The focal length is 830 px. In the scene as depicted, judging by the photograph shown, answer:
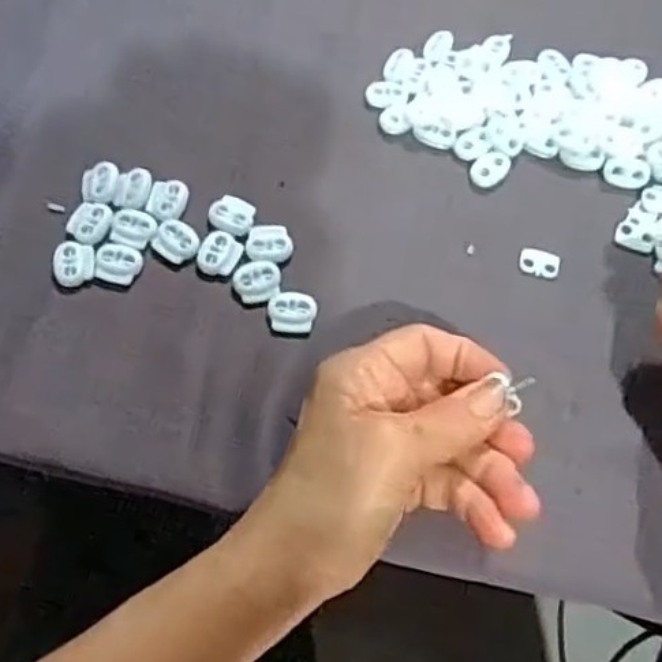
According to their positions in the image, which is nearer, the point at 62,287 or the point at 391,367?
the point at 391,367

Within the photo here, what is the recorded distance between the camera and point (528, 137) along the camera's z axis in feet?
1.392

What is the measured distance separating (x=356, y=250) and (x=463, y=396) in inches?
4.06

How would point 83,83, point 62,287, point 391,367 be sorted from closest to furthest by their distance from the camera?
point 391,367 < point 62,287 < point 83,83

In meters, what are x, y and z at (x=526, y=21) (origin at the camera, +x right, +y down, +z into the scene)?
(0.111, -0.176, 0.465)

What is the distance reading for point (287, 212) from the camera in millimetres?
401

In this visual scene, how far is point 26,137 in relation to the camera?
1.336ft

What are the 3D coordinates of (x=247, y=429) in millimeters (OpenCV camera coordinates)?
(-37, 42, 365)

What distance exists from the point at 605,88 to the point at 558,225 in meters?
0.085

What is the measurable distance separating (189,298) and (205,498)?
0.298 ft

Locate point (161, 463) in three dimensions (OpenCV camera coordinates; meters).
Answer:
(-0.073, 0.056, 0.360)

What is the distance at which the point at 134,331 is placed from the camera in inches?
14.89

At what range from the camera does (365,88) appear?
0.434 metres

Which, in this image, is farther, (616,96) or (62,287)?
(616,96)

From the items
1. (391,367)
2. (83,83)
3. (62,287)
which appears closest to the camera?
(391,367)

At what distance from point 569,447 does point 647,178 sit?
148mm

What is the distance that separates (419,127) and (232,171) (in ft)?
0.326

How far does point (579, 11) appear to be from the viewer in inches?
18.51

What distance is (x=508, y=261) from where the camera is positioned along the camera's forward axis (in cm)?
40.3

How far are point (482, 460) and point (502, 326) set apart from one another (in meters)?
0.081

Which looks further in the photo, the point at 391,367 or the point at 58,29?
the point at 58,29

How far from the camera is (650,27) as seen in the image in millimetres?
467

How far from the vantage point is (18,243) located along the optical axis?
0.384 m
